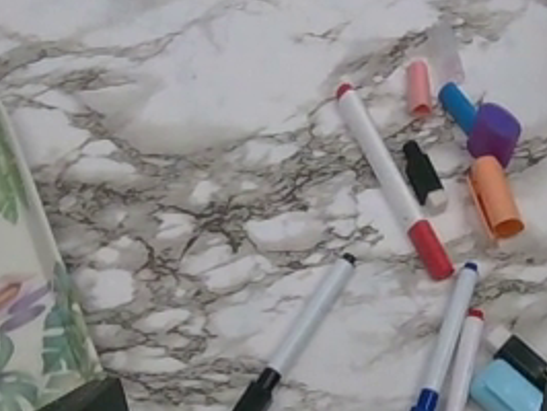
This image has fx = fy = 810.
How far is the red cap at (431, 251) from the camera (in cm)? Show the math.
Physical size ≈ 3.2 cm
Edges: (416, 221), (444, 278)
Size in pixels = √((444 − 416)² + (278 − 221)²) = 64 px
Distance = focal length × physical size / size in pixels = 810 × 3.2 / 64 = 40.5 cm
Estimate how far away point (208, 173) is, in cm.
42.2
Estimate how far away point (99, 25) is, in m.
0.455
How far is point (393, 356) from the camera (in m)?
0.390
